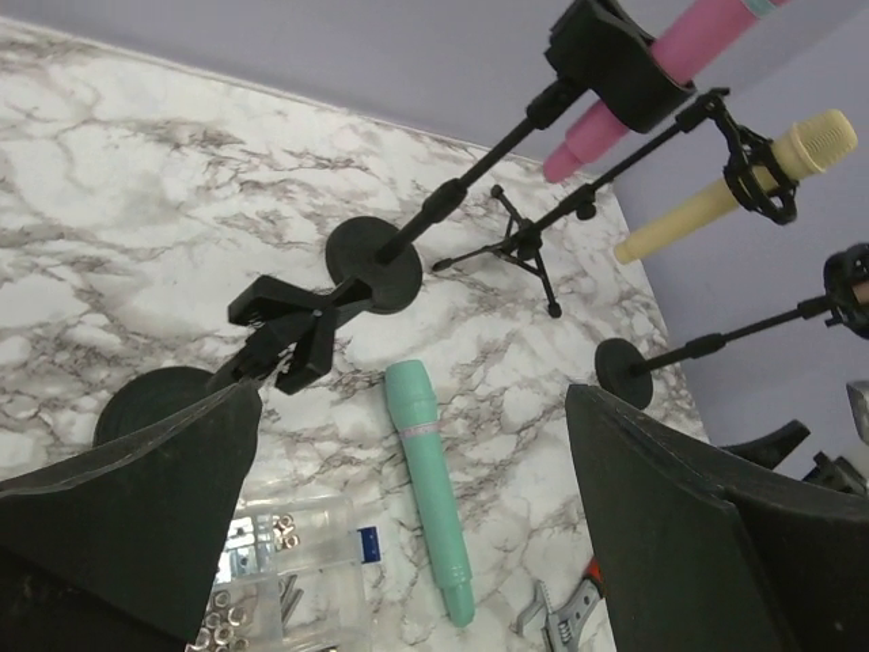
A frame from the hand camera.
Q1. Which direction should the pink microphone seen at (710, 26) be nudged, right or left, to bring it sideways toward the teal microphone seen at (412, 401) in the picture?
[1] left [2] right
A1. [1] left

Q2. If I'm looking into the lens and want the pink microphone seen at (710, 26) moved next to the teal microphone seen at (412, 401), do I move it to my right or left?
[1] left [2] right
A2. [2] right

Q3. Suppose a sound pulse were emitted from the camera. Which would it hit later, the pink microphone seen at (710, 26) or the teal microphone seen at (412, 401)?
[1] the teal microphone [2] the pink microphone
A3. [1] the teal microphone

Q4. Is the sign of range_to(the teal microphone seen at (412, 401)) minus range_to(the pink microphone seen at (710, 26)) positive or negative?
[1] negative [2] positive
A4. [2] positive

